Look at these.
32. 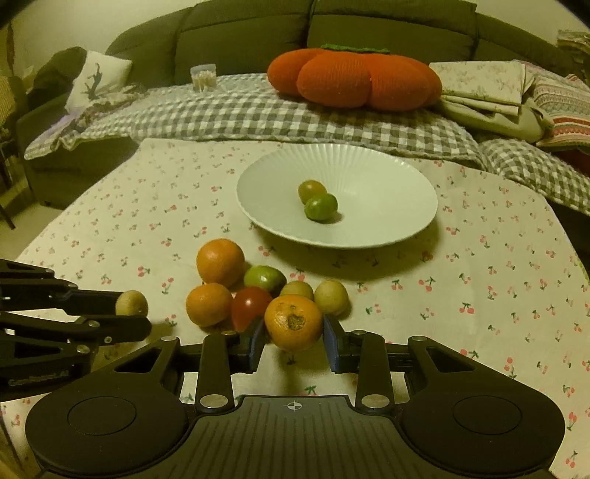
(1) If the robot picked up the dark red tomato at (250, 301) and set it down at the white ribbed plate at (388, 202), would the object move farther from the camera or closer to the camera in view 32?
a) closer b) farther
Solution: b
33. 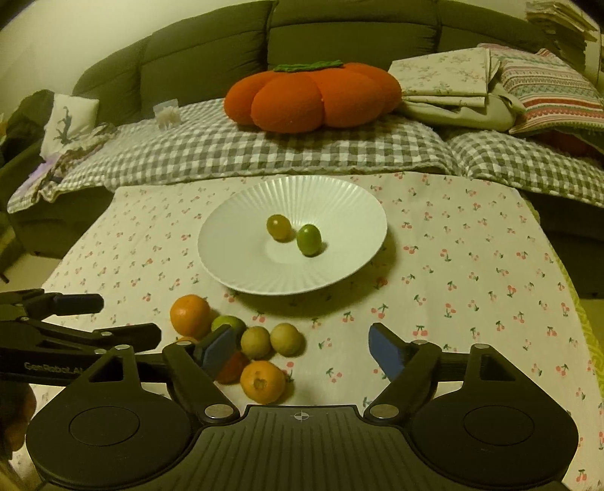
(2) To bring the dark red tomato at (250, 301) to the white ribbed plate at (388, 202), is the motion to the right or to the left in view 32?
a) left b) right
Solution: b
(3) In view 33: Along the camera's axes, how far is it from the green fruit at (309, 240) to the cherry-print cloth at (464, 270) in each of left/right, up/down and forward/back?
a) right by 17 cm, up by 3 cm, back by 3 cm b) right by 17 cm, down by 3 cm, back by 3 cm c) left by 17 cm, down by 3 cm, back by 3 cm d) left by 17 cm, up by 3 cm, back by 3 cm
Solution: b
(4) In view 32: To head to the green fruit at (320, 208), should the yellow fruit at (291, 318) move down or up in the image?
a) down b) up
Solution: b
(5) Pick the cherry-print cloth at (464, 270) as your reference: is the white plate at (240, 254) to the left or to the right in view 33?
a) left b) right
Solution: a
